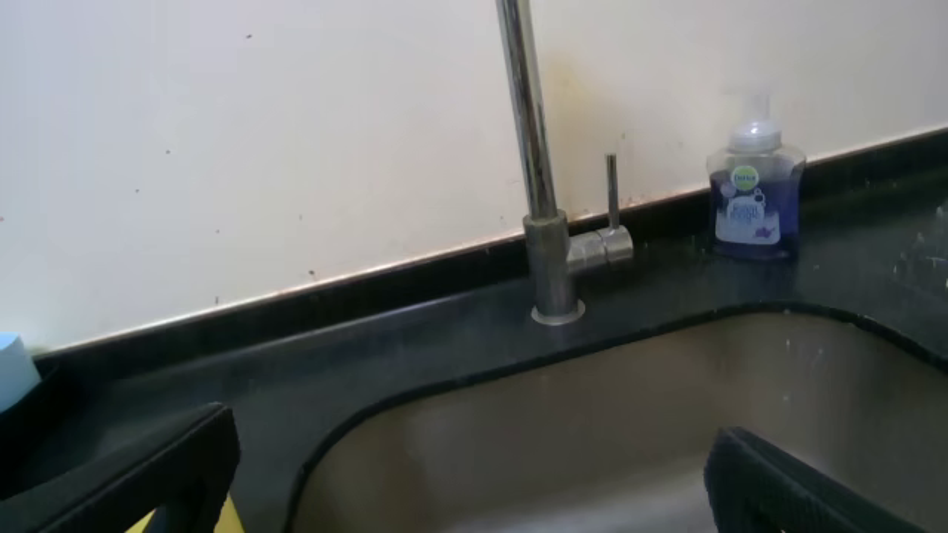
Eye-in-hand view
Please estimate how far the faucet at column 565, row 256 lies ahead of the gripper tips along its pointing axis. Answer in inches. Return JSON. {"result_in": 12.2}
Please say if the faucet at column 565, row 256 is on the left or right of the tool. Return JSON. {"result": "right"}
